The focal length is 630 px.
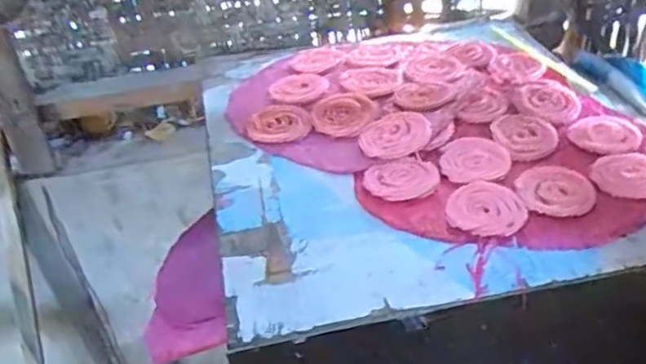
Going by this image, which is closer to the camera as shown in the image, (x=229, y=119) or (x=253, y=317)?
(x=253, y=317)

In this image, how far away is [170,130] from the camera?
4.142ft

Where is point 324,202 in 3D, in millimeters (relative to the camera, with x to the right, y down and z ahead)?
(1, 23, 687)

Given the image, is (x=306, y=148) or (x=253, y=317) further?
(x=306, y=148)

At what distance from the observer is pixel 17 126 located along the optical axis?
3.746 ft

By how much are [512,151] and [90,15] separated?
33.10 inches

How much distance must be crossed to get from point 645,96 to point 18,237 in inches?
46.13

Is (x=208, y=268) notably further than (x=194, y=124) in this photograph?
No

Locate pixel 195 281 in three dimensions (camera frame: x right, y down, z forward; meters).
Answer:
(-0.180, 0.140, 0.891)

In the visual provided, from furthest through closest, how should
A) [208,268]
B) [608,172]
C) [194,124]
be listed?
[194,124], [208,268], [608,172]

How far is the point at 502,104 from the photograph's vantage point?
802 mm

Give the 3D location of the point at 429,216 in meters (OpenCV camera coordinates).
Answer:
(0.111, 0.036, 0.656)

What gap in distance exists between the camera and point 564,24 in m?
1.215

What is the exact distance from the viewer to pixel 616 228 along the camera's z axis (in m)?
0.625

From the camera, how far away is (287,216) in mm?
671

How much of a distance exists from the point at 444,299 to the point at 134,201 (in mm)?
822

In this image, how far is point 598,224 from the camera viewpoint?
0.628 m

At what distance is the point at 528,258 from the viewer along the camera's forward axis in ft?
1.947

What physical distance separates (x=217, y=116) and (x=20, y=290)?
0.662m

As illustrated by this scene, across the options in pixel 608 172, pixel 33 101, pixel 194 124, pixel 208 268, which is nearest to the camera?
pixel 608 172

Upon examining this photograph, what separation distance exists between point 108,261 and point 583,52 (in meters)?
1.041

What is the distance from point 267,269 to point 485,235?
0.218 metres

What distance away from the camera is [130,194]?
1.209 m
